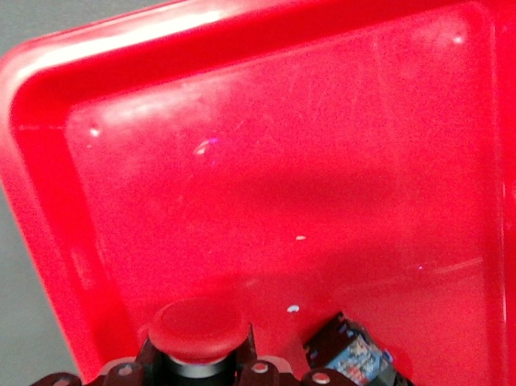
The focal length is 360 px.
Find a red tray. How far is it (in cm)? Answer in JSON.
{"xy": [275, 158], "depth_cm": 18.5}
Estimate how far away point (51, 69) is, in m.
0.143
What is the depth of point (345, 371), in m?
0.187
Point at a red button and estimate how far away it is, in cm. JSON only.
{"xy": [196, 330], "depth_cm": 12.9}
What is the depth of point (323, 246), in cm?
19.8
